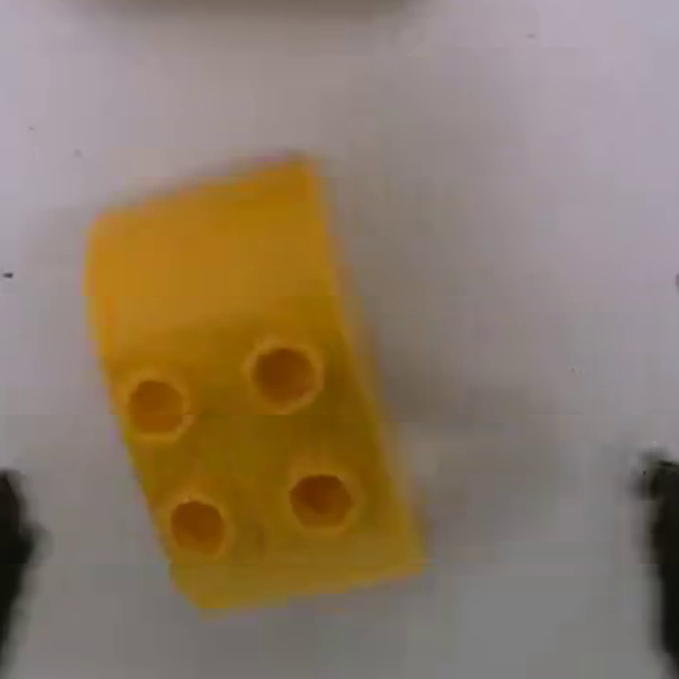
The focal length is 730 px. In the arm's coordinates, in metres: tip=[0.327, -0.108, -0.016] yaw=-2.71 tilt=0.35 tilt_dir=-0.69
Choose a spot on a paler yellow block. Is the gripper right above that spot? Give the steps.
Paler yellow block: pixel (237, 371)
Spot straight below the gripper: (337, 506)
Offset right in the image ~ -0.012 m
Offset up in the image ~ 0.020 m
Image right, in the arm's axes = (cos(yaw), sin(yaw)) = (cos(-2.71), sin(-2.71)) = (-0.908, -0.418)
Image up, in the arm's axes = (-sin(yaw), cos(yaw)) = (0.418, -0.908)
Move = offset right * image right + offset up * image up = -0.012 * (-0.908, -0.418) + 0.020 * (0.418, -0.908) = (0.019, -0.013) m
Goal = tip + move = (0.327, -0.108) + (0.019, -0.013) = (0.346, -0.121) m
Length of the move = sqrt(0.019**2 + (-0.013)**2) = 0.023 m
Lined up (within 0.02 m)? 0.023 >= 0.02, so no
